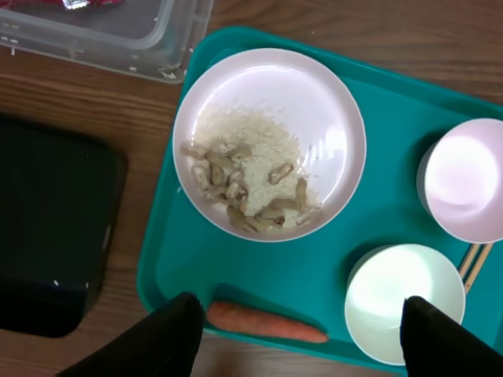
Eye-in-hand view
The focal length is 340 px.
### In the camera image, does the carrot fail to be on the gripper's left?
no

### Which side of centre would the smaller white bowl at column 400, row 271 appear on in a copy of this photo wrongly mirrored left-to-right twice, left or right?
right

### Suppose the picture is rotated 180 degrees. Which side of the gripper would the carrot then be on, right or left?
right

